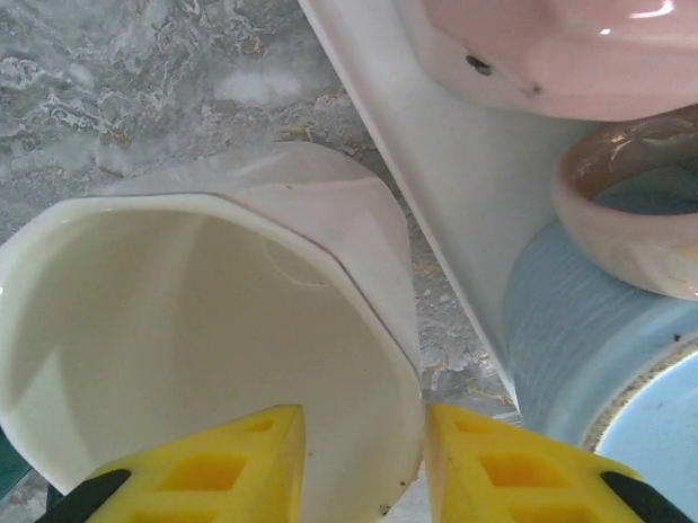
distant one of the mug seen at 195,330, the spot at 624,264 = the mug seen at 195,330
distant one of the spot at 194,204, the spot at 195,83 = the spot at 195,83
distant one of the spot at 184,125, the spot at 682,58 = the spot at 184,125
